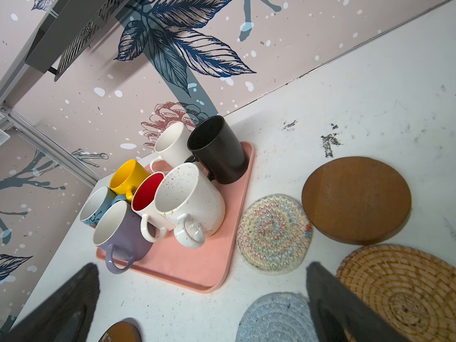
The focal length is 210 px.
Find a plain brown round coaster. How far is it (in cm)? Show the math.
Location: (357, 199)
Edges: (352, 244), (360, 156)
Size in pixels = √((360 − 352)² + (244 − 156)²) = 88 px
True size ≈ 11.0 cm
Depth = focal length × true size ÷ size in pixels = 210 × 11.0 ÷ 88 = 26.2 cm
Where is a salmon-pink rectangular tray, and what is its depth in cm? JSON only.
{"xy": [180, 269], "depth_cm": 34.1}
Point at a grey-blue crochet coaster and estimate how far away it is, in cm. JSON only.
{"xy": [272, 321], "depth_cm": 22.8}
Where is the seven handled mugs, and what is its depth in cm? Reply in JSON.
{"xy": [189, 202], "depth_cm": 29.1}
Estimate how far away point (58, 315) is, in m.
0.07
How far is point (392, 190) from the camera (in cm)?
23.1
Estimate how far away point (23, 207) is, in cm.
70.1
